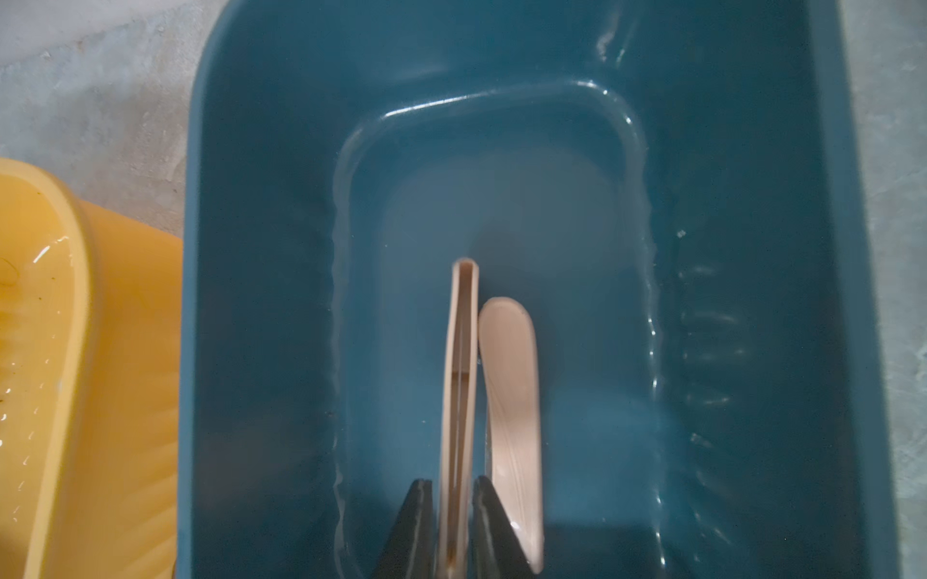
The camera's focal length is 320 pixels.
How far above or below the gripper's pointing line does the blue bin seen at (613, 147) sit in the in-hand camera (inches)? Reply in plain English. Approximately 3.2 in up.
How far laterally do the gripper fingers have to travel to be aligned with the blue bin (inches)? Reply in plain English. My estimate is 2.6 in right.
Let me know the depth of the blue bin. In inches, please. Reply in plain English. About 5.2 in from the camera.
